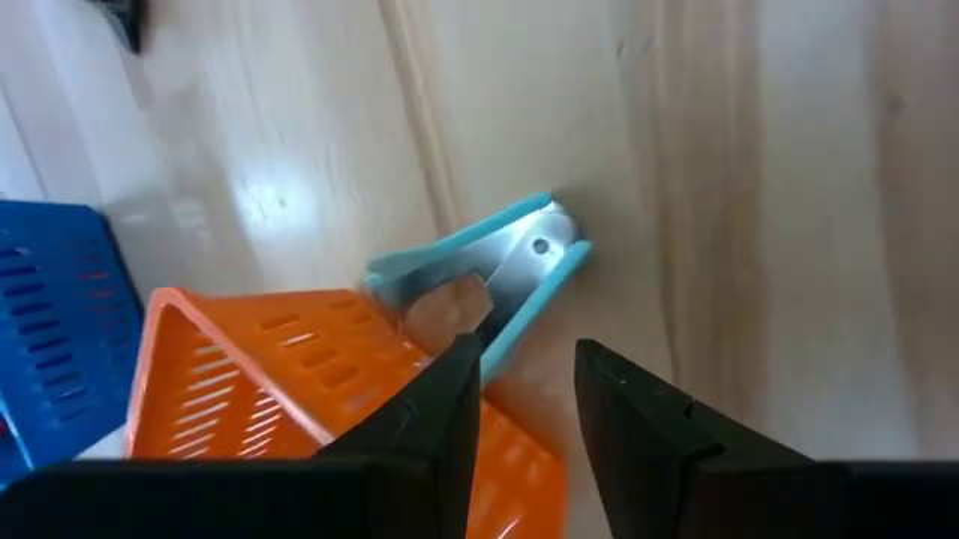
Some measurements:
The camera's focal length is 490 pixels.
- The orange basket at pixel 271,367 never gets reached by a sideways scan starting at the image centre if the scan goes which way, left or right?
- right
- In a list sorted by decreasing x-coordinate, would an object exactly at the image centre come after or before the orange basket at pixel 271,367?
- before
